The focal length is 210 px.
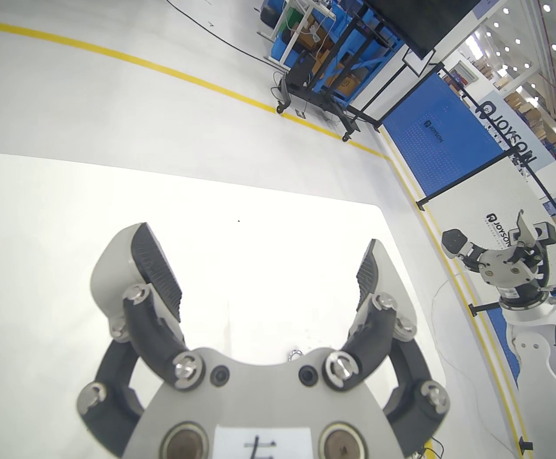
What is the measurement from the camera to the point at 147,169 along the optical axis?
1.121m

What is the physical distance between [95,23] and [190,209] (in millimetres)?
2224

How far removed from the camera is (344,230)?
0.606 meters

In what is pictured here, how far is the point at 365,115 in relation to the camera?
3227 millimetres

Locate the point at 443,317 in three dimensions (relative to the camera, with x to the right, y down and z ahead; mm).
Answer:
(1675, 888, 2094)

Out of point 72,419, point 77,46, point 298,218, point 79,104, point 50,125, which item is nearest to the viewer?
point 72,419

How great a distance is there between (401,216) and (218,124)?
2.250 metres

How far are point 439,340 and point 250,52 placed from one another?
3.621 metres

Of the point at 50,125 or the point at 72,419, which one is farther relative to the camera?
the point at 50,125

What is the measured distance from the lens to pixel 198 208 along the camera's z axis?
15.34 inches

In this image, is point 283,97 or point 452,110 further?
point 452,110

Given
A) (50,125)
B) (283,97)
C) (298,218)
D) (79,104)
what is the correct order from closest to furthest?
1. (298,218)
2. (50,125)
3. (79,104)
4. (283,97)

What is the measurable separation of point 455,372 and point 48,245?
2.788 meters

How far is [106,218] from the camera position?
298 mm

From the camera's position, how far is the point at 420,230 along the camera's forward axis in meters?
2.663

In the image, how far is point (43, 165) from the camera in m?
0.274

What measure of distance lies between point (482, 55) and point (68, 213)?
486.9 centimetres

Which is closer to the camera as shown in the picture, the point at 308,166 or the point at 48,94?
the point at 48,94

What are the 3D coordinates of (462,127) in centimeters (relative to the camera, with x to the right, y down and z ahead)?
(226.4, -125.3, 250.8)

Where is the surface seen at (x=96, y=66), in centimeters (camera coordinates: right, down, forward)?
(-119.8, -108.2, 122.6)

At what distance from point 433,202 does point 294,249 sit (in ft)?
10.382

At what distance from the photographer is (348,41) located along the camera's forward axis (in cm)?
223.1

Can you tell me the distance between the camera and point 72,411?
0.199 m
